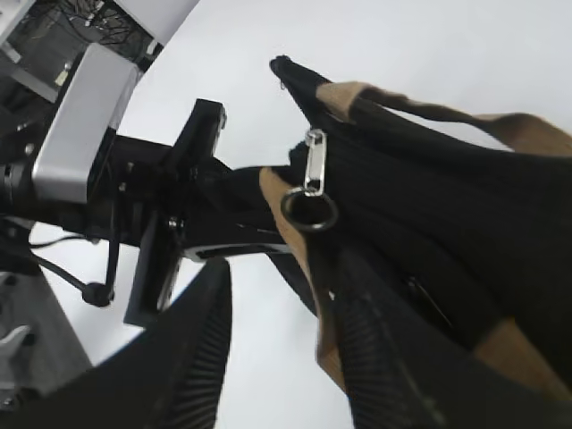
**Quick check: how far is point (296, 14) from point (312, 76)?
(A) 35.0 centimeters
(B) 16.1 centimeters**
A

**Quick check: how far is point (164, 88) from point (433, 357)?
(A) 137.6 centimeters
(B) 64.4 centimeters**
B

**Quick check: how far is point (222, 172) from point (239, 182)?**
1.2 centimeters

